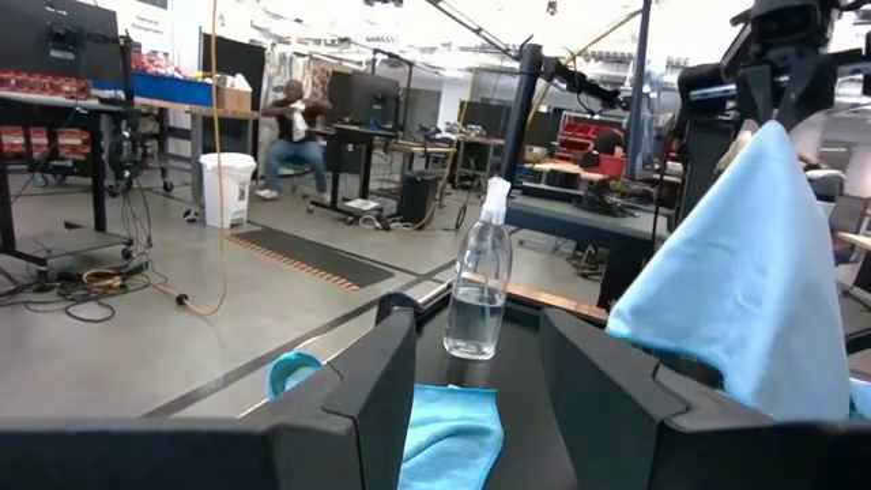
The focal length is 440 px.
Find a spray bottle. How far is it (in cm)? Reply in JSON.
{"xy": [482, 270], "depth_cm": 59.4}
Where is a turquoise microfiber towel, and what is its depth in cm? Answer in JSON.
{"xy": [455, 436], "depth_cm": 44.6}
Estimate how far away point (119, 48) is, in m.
2.423
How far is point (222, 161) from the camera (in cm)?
370.8
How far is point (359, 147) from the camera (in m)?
5.024
